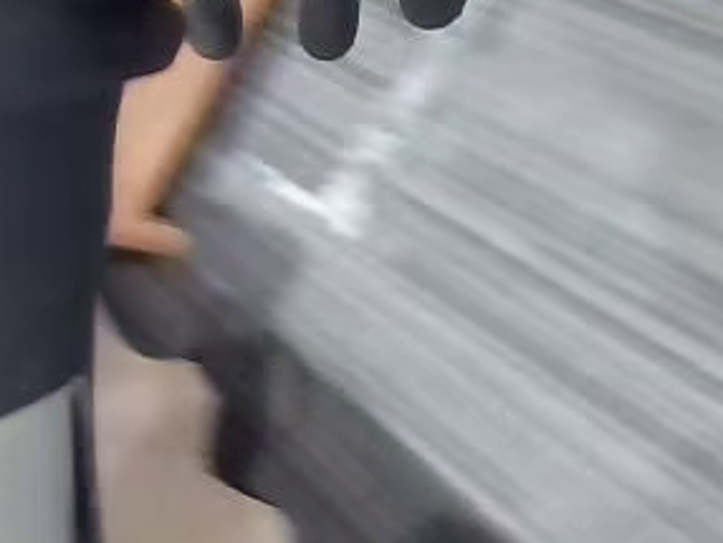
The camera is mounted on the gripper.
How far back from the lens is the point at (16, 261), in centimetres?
6.2cm
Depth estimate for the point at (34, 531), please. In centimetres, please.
7.2cm
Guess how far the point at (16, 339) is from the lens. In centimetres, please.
6.4cm
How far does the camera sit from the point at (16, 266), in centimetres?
6.2cm
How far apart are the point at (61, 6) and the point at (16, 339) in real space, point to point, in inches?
1.1in
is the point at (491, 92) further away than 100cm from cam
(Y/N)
N
